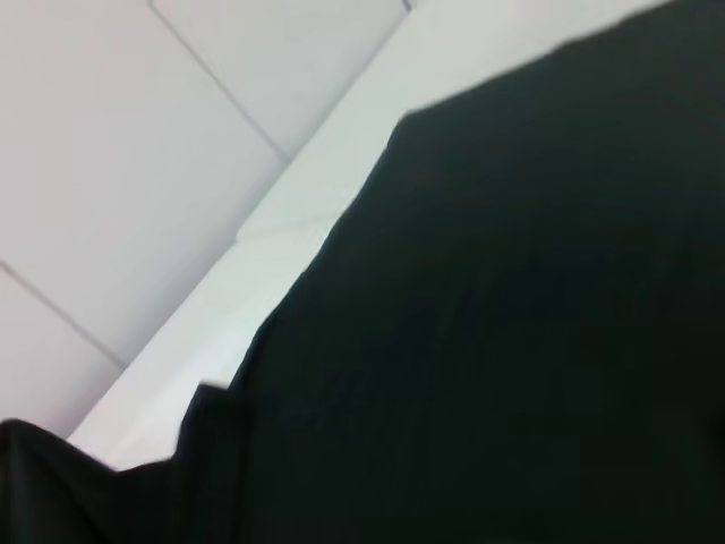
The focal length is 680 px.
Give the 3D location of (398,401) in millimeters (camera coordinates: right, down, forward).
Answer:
(19, 83, 445)

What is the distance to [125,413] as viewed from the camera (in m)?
0.77

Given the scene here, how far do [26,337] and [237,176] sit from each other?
36.8 cm

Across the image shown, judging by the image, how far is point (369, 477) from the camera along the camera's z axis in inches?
16.13

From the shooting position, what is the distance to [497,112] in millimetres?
663

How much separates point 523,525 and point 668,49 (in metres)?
0.40

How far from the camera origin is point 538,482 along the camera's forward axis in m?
0.33

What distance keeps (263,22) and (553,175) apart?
0.71 metres

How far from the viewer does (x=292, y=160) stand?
3.623 ft

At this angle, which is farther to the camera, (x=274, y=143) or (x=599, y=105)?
(x=274, y=143)

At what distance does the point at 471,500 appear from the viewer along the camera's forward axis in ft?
1.14

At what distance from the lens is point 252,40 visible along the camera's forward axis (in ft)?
3.48

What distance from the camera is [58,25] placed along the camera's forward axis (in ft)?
2.94

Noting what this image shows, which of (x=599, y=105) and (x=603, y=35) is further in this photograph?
(x=603, y=35)

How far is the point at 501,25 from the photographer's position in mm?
852

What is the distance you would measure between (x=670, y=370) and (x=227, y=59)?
0.88 meters

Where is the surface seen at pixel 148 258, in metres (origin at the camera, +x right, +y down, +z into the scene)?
(-0.310, -0.021, 0.971)

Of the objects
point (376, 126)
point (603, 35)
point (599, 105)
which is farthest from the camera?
point (376, 126)

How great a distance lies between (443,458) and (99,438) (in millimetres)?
520

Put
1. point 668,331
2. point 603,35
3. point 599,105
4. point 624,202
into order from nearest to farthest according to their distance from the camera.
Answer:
point 668,331, point 624,202, point 599,105, point 603,35

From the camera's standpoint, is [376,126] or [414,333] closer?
[414,333]

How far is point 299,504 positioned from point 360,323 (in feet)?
0.52

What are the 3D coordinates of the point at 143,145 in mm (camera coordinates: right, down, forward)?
(-315, -179, 964)
